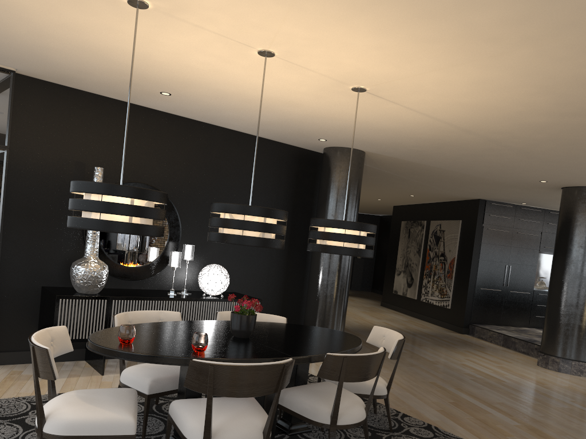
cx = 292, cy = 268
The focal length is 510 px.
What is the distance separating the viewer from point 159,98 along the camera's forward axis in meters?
5.00

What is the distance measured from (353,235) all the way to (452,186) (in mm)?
5635

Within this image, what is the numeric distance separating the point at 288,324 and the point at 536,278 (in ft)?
29.5

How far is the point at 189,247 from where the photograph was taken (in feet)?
18.3

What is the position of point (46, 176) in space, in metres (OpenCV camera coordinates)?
(-2.39, -0.88, 4.88)

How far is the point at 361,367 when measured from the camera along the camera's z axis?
3.27m

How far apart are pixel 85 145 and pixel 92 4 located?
2301 mm

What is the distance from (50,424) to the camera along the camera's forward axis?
2681 millimetres

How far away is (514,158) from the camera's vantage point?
5.94 meters

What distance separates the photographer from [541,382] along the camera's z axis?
262 inches

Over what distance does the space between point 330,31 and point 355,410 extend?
241 centimetres

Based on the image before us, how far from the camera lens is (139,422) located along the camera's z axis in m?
3.76

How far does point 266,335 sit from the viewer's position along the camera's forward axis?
3728mm

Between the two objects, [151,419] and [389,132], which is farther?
[389,132]

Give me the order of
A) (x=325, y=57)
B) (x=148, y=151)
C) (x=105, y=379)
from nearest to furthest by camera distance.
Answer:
(x=325, y=57) → (x=105, y=379) → (x=148, y=151)

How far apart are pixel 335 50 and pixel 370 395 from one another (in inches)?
91.4

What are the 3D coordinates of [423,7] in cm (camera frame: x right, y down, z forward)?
(66, -133, 258)

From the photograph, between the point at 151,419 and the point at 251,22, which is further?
the point at 151,419

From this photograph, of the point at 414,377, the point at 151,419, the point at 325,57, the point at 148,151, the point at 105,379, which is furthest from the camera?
the point at 414,377

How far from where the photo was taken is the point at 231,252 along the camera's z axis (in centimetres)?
625

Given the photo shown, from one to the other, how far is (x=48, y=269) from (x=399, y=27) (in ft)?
12.9

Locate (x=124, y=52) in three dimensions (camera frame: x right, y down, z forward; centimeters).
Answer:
(-125, -160, 375)

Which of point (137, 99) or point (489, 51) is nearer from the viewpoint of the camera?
point (489, 51)
